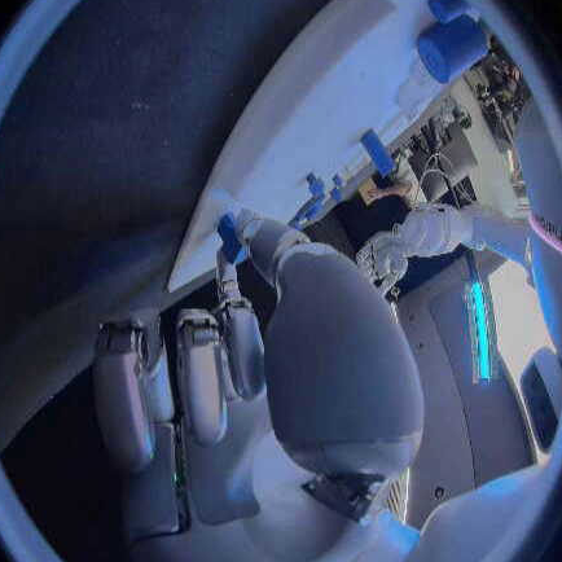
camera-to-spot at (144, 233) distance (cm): 7.5
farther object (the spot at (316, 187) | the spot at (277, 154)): spot at (316, 187)
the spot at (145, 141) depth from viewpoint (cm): 4.1
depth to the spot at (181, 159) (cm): 6.1
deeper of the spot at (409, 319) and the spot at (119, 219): spot at (409, 319)
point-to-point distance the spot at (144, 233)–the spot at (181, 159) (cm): 4.0
